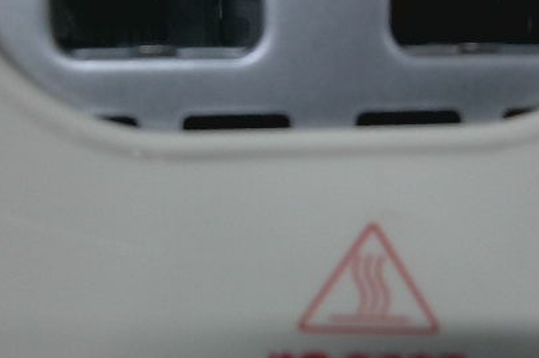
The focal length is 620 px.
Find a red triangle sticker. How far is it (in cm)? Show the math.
Location: (369, 297)
Edge pixels: (368, 226), (368, 333)
Span in pixels = 333 − 226 = 107 px
Actual span ≈ 1.4 cm
Depth = focal length × actual span ÷ span in pixels = 620 × 1.4 ÷ 107 = 8.1 cm
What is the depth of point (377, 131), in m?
0.079
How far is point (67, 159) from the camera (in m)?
0.075
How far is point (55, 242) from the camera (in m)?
0.077
